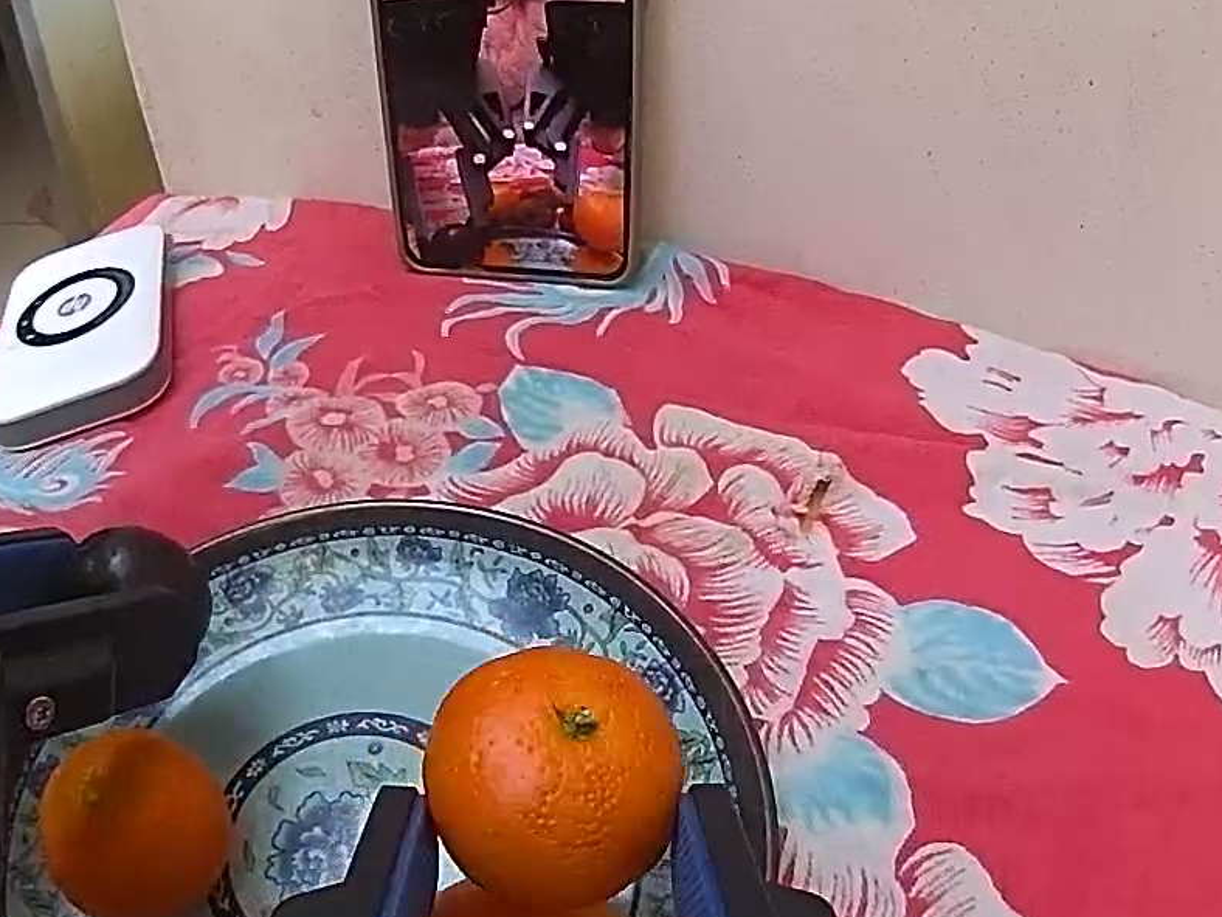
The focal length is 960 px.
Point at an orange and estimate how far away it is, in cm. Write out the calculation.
Position in the image: (552, 768)
Opposite edges: (522, 905), (579, 651)
Size in the image = √((579 - 522)² + (905 - 651)²) = 260 px
True size ≈ 3.3 cm
Depth = focal length × true size / size in the image = 960 × 3.3 / 260 = 12.2 cm
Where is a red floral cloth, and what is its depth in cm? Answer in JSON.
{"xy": [1156, 712], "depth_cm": 17.6}
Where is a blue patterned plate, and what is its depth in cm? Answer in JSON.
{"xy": [345, 613], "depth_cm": 19.9}
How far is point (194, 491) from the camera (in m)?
0.23
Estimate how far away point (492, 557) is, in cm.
20.0
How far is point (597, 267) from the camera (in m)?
0.28
